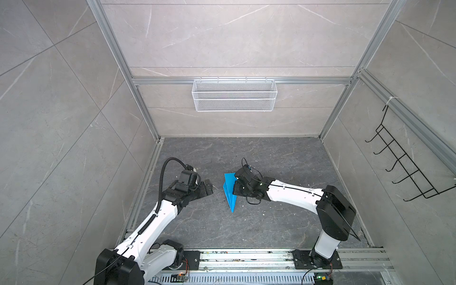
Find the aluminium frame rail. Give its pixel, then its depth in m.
(127, 230), 0.853 m
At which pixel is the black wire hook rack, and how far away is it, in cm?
(382, 143), 77.3 cm
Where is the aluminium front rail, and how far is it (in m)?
(370, 259), 0.765 m
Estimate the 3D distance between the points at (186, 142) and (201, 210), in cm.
50.6
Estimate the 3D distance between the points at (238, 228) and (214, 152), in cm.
50.4
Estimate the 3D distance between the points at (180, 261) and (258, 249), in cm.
33.7
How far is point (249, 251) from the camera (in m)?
0.78
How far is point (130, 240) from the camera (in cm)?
43.2
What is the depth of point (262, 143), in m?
1.21
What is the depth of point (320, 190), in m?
0.51
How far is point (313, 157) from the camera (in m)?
1.13
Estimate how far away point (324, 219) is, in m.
0.47
